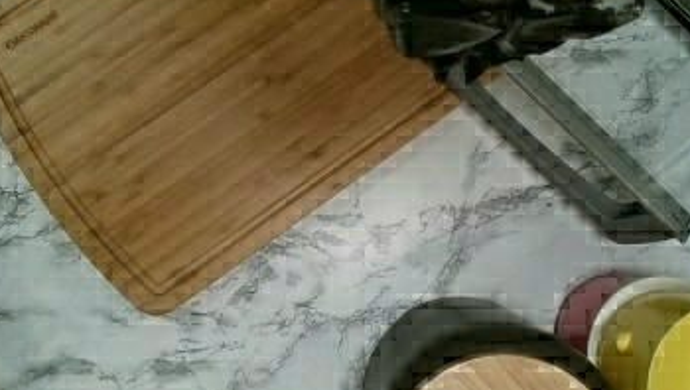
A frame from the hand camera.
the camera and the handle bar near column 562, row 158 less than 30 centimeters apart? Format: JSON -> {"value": false}
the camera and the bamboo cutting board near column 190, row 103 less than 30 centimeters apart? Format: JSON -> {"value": false}
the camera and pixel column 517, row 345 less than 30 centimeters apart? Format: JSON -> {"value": false}
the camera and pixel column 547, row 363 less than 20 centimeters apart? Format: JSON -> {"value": false}
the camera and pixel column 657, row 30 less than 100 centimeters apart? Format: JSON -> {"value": true}
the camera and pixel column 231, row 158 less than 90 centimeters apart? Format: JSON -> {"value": true}
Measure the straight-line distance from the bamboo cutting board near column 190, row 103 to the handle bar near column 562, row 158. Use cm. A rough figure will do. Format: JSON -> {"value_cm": 32}
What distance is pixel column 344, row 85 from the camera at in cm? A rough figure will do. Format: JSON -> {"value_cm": 51}
